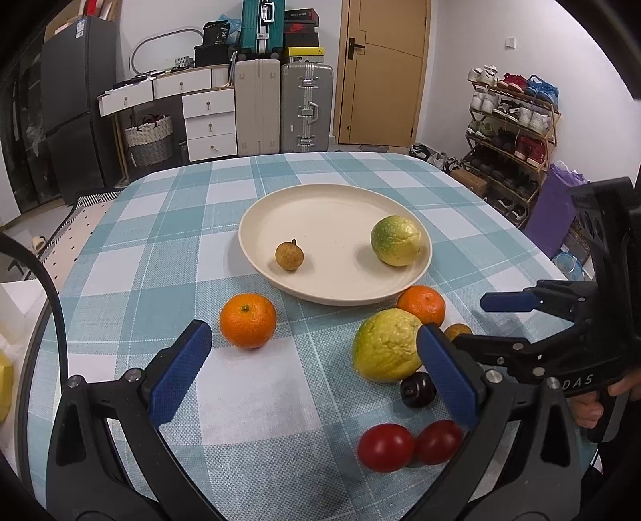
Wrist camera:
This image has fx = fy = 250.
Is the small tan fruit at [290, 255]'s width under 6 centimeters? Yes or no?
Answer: Yes.
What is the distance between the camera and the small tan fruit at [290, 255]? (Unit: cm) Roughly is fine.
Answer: Approximately 26 centimeters.
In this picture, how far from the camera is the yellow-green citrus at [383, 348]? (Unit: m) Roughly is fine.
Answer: Approximately 0.15 meters.
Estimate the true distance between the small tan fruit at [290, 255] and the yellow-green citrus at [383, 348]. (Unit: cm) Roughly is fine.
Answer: Approximately 14 centimeters.
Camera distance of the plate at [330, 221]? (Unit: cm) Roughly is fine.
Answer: Approximately 35 centimeters.
